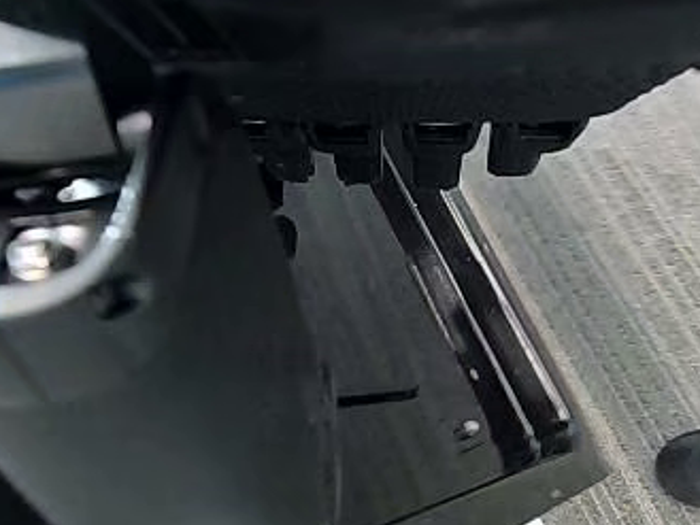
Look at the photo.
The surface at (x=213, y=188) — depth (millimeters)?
The surface at (x=213, y=188) appears at a camera distance of 65 mm.
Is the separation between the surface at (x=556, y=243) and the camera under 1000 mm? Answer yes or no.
Yes.
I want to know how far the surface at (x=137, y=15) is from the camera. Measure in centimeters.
The surface at (x=137, y=15) has a depth from the camera of 6 cm.
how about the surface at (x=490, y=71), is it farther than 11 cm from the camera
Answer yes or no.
No.
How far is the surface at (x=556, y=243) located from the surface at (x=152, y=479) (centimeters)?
The vector from the surface at (x=556, y=243) to the surface at (x=152, y=479) has a length of 64 cm.
